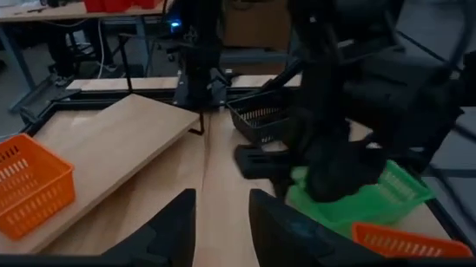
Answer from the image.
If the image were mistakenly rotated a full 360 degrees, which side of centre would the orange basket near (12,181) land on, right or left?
Left

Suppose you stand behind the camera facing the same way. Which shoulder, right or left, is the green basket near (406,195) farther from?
Left

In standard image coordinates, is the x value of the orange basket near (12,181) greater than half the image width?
No

